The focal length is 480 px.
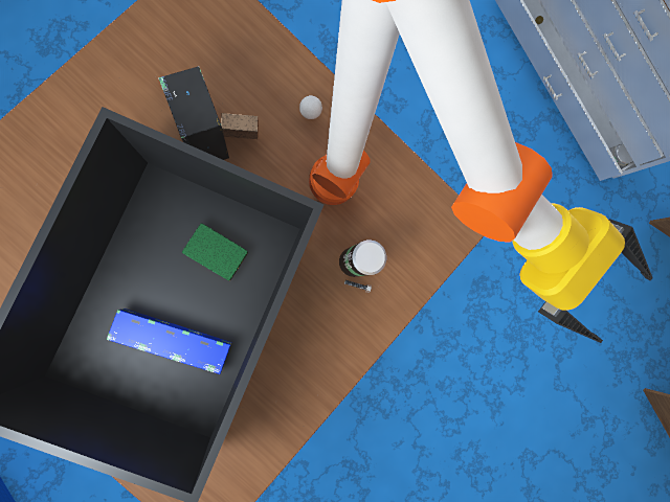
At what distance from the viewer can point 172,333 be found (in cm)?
74.8

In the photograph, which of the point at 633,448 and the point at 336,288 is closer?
the point at 336,288

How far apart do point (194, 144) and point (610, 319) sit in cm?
181.2

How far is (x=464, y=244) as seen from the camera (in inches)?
34.69

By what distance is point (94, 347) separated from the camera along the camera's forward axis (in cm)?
76.8

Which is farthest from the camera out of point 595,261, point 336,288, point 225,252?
point 336,288

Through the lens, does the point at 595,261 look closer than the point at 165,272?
Yes

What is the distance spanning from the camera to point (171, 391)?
0.781 m

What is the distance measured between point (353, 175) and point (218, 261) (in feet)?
0.861

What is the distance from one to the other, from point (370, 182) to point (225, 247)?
0.924ft

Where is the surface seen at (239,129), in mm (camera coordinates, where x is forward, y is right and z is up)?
(790, -159, 202)

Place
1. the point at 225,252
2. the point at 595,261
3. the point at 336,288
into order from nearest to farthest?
1. the point at 595,261
2. the point at 225,252
3. the point at 336,288

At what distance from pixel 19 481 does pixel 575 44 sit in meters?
2.421

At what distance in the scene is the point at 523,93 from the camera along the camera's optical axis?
74.89 inches

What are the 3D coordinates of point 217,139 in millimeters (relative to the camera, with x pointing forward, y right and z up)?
(710, -175, 166)

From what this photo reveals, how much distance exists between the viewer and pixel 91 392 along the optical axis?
76.3cm

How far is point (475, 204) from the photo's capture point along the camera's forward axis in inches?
16.55

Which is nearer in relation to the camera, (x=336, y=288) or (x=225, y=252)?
(x=225, y=252)

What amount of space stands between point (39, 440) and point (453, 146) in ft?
1.831

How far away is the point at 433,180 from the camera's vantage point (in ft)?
2.892

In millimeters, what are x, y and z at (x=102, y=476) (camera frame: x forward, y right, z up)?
(1563, -764, -740)

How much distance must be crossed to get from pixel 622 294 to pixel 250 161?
171.1 centimetres

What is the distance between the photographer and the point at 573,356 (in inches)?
72.81
